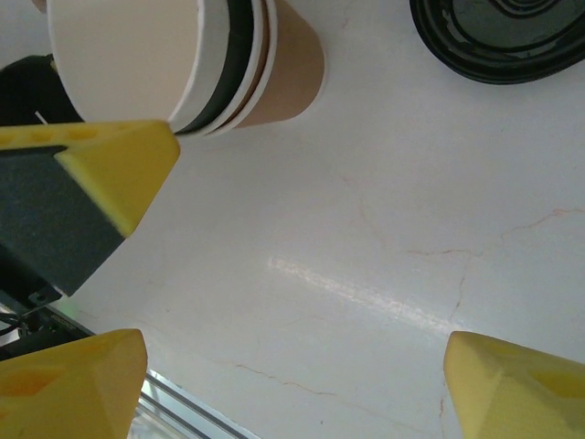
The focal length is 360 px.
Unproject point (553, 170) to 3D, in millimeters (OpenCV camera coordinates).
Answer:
(138, -26, 187)

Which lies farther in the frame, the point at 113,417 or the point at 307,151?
the point at 307,151

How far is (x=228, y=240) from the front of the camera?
301mm

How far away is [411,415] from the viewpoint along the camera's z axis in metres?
0.252

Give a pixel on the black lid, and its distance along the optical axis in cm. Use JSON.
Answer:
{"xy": [498, 32], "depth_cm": 16.4}

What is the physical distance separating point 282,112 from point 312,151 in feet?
0.149

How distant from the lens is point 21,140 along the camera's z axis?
0.355ft

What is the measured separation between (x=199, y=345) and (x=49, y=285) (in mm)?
233

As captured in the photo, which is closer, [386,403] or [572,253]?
[572,253]

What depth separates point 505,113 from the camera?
192 mm

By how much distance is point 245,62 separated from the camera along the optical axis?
0.141 metres

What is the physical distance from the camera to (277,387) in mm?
307

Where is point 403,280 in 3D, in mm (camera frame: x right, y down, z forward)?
(74, 40, 237)

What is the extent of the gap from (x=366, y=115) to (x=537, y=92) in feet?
0.298

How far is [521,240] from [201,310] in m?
0.261

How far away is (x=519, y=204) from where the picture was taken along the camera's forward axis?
197mm

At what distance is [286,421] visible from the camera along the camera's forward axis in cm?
30.9

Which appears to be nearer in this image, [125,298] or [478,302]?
[478,302]
